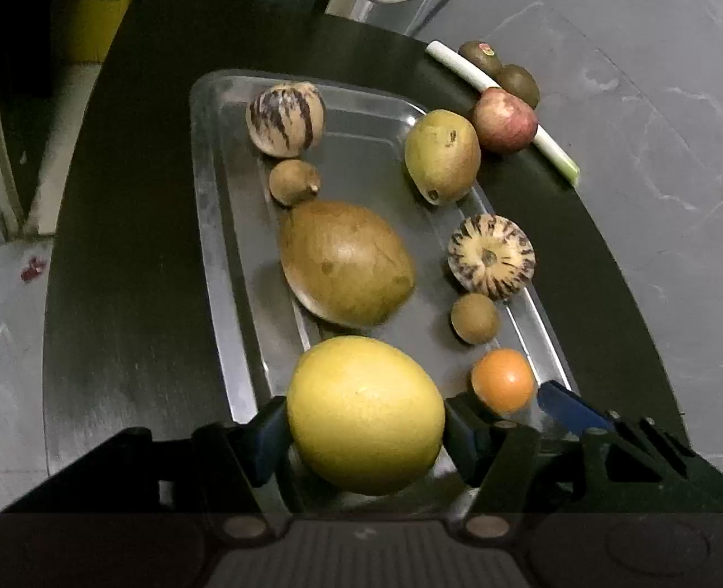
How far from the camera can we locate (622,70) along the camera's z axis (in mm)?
353

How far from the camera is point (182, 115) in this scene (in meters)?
0.245

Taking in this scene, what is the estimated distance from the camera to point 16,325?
743 millimetres

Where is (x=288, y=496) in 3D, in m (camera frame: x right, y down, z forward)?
(-0.030, 0.081, 0.152)

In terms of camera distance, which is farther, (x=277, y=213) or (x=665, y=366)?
(x=665, y=366)

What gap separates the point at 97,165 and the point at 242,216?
0.097m

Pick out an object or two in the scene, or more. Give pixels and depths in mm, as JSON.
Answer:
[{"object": "big round yellow citrus", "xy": [365, 413], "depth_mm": 116}]

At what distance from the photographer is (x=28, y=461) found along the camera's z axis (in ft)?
2.048

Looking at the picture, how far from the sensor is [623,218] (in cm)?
38.2

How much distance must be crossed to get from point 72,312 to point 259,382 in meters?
0.095

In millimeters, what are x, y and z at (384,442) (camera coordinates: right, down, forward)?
(7, 43, 115)

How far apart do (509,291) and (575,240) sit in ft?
0.631

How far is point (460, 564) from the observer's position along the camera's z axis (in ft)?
0.168

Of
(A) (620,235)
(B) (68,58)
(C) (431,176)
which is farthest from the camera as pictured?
(B) (68,58)

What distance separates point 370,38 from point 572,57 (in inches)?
9.85

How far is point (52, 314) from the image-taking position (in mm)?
152

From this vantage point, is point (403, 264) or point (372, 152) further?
point (372, 152)

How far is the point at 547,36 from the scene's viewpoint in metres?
0.435
